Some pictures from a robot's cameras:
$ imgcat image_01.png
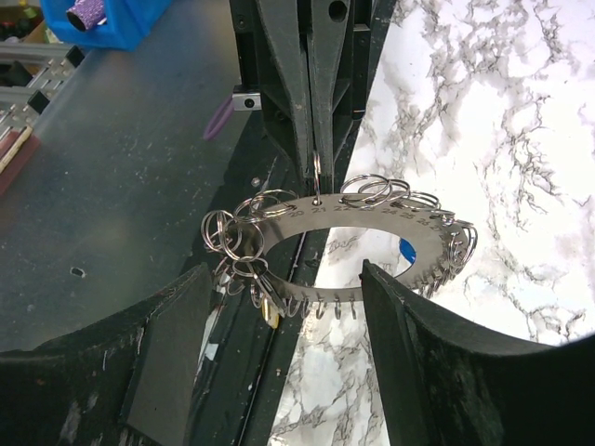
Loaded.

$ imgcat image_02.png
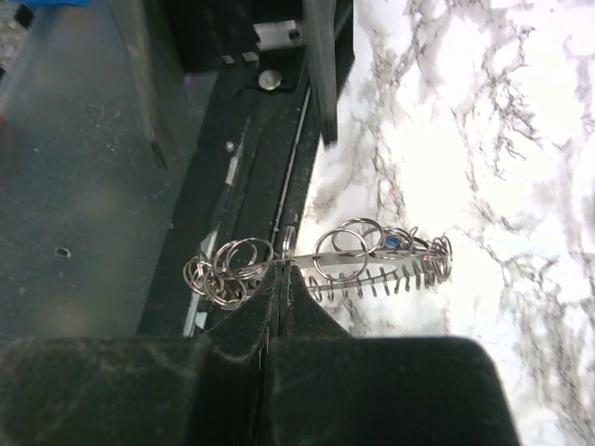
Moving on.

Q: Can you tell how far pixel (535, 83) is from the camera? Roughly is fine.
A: 0.39 m
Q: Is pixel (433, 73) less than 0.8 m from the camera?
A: yes
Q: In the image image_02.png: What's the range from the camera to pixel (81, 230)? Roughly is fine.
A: 0.45 m
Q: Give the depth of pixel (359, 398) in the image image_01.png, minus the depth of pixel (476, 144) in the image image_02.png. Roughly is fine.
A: -0.06 m
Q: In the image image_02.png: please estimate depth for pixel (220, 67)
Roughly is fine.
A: 0.19 m
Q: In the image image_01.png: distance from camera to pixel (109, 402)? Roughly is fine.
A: 0.07 m
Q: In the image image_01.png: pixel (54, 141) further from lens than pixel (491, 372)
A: yes
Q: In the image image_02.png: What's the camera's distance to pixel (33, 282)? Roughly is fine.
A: 0.44 m
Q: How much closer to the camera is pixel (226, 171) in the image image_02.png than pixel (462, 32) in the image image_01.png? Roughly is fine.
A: 0.10 m
